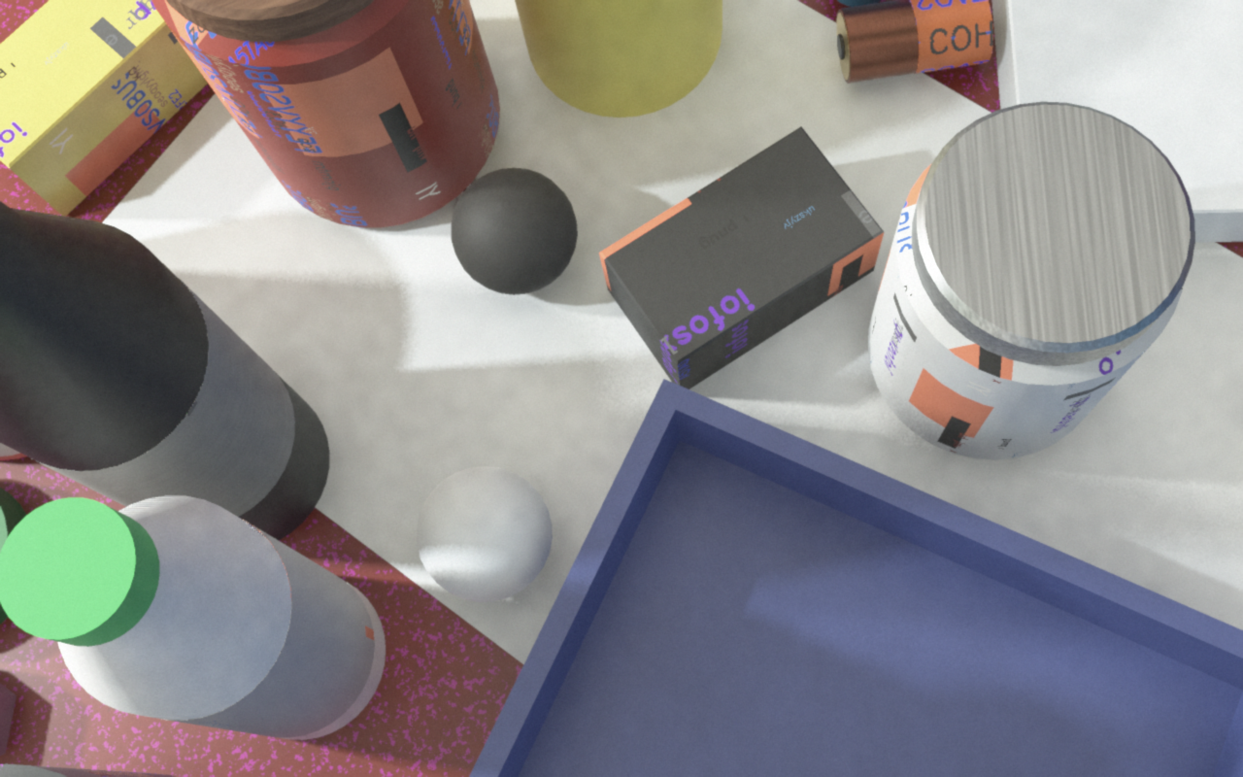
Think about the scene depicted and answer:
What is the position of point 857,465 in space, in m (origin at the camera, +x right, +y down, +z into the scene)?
(0.071, 0.023, 0.413)

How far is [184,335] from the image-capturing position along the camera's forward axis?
34.2 centimetres

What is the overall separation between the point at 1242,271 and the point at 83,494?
1.320 feet

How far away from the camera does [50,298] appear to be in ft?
0.99

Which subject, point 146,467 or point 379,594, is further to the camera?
point 379,594

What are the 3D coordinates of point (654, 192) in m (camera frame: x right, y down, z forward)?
(0.012, -0.070, 0.488)

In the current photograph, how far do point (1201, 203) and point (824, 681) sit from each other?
0.646 ft

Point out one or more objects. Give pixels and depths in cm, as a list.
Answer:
- box (742, 258): 44.1 cm
- battery (912, 37): 47.2 cm

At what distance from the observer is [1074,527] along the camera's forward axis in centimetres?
44.3

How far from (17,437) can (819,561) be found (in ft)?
0.79

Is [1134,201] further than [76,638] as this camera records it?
Yes

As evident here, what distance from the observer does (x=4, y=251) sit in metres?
0.28

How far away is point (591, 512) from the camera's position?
456 millimetres

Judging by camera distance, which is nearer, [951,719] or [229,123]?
[951,719]

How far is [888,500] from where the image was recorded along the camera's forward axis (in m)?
0.41

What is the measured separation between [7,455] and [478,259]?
0.17 meters

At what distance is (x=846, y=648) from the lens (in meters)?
0.43

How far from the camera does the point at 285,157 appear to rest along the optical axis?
0.44m
